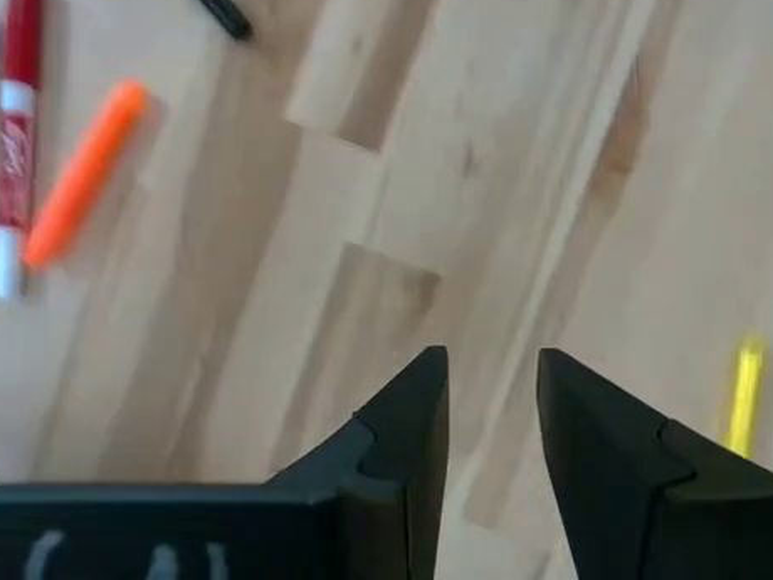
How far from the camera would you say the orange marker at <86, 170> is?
22.9 centimeters
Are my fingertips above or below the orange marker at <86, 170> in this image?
below
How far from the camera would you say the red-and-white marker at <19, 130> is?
22.5 centimeters
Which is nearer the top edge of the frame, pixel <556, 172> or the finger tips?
pixel <556, 172>
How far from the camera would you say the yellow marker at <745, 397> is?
23.6 centimeters
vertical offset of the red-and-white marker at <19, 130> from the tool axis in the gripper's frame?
up: 3.9 centimeters
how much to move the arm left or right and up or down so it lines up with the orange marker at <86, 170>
left: 16.6 centimeters, up: 2.2 centimeters
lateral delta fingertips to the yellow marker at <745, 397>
right: 11.8 centimeters
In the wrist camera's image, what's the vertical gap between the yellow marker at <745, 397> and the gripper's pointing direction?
down: 7.2 centimeters
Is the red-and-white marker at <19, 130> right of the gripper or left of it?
left
